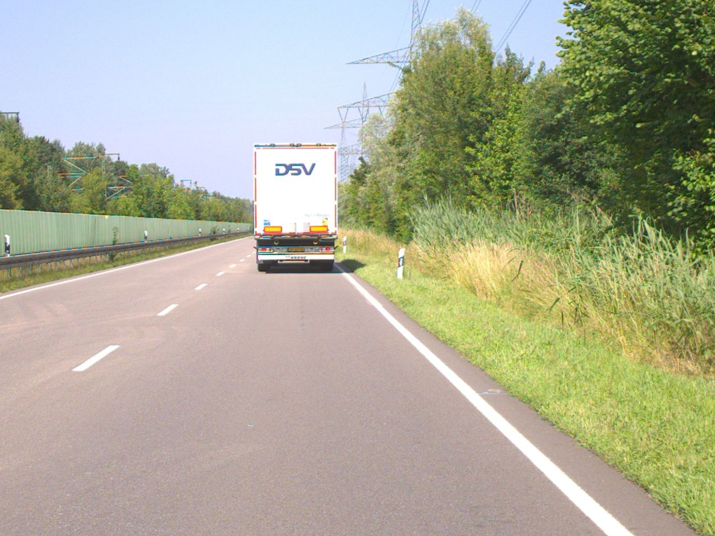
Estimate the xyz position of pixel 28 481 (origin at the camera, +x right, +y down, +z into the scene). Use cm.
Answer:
(-194, 125, 1076)

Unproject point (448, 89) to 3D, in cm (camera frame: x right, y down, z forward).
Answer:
(377, -734, 7582)

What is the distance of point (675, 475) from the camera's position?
426 inches

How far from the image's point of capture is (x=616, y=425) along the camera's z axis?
1326cm

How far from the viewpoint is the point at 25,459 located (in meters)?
11.8

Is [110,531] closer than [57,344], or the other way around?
[110,531]

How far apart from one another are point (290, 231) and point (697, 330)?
119 ft

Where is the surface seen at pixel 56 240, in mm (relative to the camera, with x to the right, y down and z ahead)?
(-8938, -804, 54307)

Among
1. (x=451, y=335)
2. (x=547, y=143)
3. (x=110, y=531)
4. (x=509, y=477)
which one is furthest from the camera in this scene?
(x=547, y=143)

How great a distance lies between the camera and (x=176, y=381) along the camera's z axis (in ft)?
57.8

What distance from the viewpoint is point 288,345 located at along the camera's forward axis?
22.9 meters

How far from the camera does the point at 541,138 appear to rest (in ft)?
158

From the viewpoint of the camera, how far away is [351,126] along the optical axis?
55031 mm

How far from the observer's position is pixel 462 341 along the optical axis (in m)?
23.4

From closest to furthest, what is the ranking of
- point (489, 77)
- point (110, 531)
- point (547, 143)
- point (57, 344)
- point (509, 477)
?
point (110, 531) < point (509, 477) < point (57, 344) < point (547, 143) < point (489, 77)

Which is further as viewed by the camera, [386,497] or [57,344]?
[57,344]

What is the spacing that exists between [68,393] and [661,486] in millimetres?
7162

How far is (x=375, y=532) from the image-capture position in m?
9.20

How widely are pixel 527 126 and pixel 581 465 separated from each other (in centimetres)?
4571

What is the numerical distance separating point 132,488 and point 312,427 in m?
3.53

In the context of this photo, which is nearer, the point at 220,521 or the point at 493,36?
the point at 220,521

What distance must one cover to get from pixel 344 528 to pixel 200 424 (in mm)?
4804

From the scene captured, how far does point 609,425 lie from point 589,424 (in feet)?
0.80
